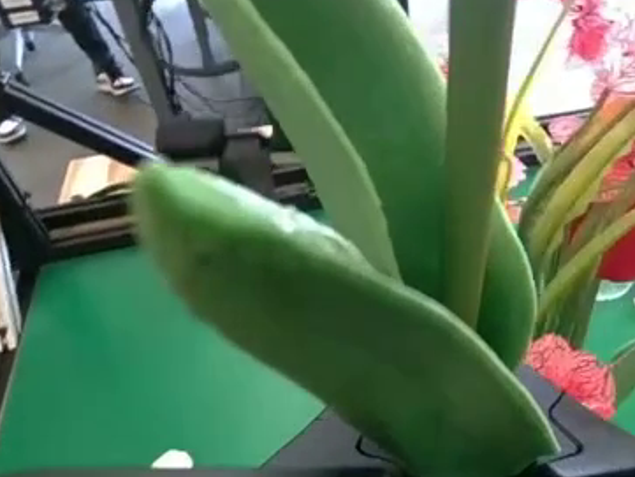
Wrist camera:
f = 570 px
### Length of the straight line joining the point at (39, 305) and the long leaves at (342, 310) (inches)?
Roughly 24.2 inches.

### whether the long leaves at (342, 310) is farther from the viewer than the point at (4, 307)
Nope.

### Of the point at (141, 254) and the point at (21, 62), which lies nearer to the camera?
The point at (141, 254) is closer.

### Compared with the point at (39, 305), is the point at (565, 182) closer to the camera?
Yep.

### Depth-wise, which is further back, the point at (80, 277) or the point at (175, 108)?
The point at (175, 108), I'd say.

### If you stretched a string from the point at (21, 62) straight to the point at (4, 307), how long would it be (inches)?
Roughly 105.9 inches in a straight line.

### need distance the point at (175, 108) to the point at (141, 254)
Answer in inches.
~47.7 inches

